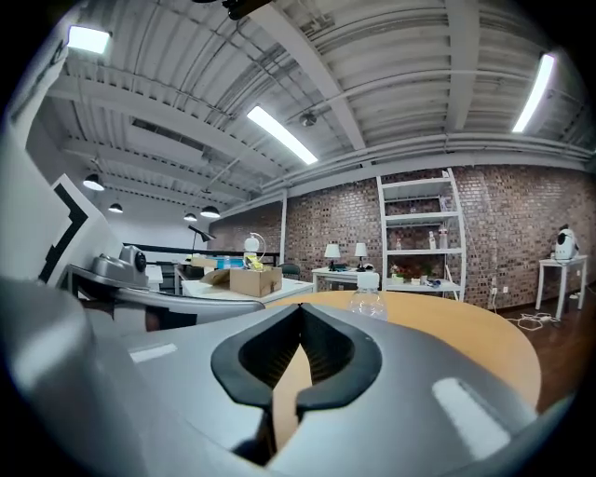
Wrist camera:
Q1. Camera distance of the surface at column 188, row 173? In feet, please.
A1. ~9.2 feet

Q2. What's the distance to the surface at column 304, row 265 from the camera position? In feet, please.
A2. ~9.5 feet

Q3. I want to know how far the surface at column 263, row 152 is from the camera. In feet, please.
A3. ~8.3 feet

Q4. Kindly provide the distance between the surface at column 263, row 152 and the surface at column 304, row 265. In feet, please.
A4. ~8.2 feet

